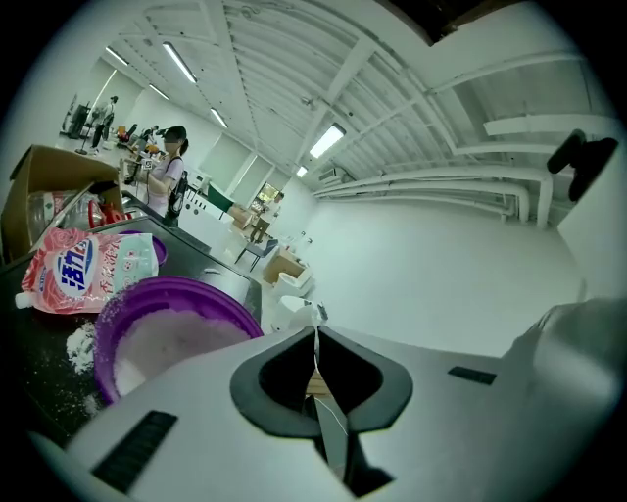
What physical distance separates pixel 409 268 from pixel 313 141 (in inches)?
108.64

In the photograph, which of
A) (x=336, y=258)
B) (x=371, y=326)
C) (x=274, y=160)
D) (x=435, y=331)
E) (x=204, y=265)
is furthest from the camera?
(x=274, y=160)

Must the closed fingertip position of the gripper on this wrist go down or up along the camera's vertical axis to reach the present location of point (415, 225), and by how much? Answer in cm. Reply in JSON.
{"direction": "up", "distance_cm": 39.0}

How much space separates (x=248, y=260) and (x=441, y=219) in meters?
3.50

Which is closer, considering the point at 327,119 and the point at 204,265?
the point at 204,265

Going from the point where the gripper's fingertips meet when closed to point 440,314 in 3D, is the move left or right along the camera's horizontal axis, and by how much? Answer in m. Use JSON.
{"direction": "right", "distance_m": 1.042}

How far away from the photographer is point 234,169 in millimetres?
4230

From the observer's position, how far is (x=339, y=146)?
2028mm

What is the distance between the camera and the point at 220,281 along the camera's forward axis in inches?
16.89

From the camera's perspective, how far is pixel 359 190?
2.63 metres

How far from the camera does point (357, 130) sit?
1.43 meters

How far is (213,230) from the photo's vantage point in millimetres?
2523

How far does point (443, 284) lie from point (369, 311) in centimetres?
81.4

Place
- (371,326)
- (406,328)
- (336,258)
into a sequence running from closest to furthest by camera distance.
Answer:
(406,328)
(371,326)
(336,258)

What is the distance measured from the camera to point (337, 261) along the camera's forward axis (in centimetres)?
263.6

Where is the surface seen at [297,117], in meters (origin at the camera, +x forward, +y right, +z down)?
(2.102, -0.281, -2.460)

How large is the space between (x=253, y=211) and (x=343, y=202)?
9.436 ft

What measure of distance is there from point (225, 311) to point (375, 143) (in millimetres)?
2415

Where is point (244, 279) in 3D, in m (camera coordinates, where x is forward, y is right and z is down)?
(0.526, -0.259, 0.101)

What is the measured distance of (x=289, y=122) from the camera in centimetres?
236.9

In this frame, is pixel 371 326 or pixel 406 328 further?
pixel 371 326

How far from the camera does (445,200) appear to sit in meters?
1.17

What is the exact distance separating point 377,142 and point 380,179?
525 mm

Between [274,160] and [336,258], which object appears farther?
[274,160]

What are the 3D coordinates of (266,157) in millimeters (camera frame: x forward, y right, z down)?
(4296, -1528, -3194)

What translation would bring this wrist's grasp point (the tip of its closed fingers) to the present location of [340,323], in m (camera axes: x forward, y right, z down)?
(1.688, 0.349, 0.856)

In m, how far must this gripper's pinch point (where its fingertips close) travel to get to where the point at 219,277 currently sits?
0.46
